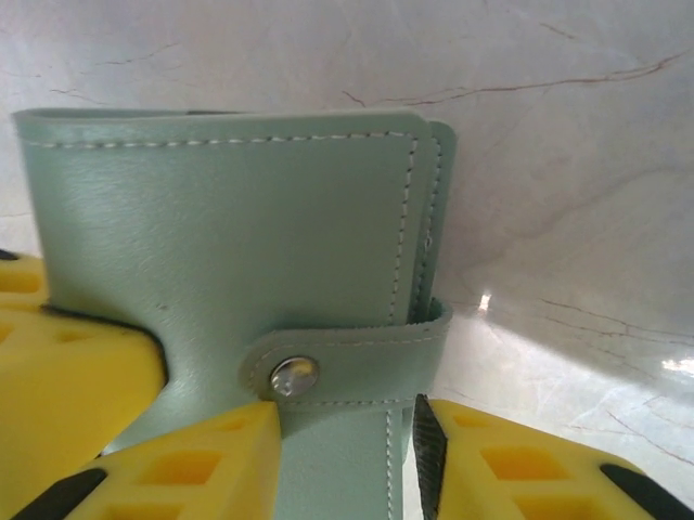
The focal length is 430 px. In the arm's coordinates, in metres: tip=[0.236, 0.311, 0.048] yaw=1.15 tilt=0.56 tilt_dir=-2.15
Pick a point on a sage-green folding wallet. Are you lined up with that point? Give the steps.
Sage-green folding wallet: pixel (266, 241)
Going straight down, the gripper lands at: (349, 421)
Offset right in the picture ≈ -0.010 m
Offset up in the picture ≈ 0.043 m
Picture right, in the arm's axes = (cos(yaw), sin(yaw)) = (cos(1.15), sin(1.15)) = (0.408, 0.913)
Picture up, in the arm's axes = (-sin(yaw), cos(yaw)) = (-0.913, 0.408)
Move = offset right × picture right + offset up × picture up = -0.010 × (0.408, 0.913) + 0.043 × (-0.913, 0.408) = (-0.043, 0.008) m
New position = tip + move = (0.236, 0.311) + (-0.043, 0.008) = (0.193, 0.319) m
Length of the move = √((-0.043)² + 0.008²) = 0.044 m
Lined up (within 0.02 m)? 0.044 ≥ 0.02, so no
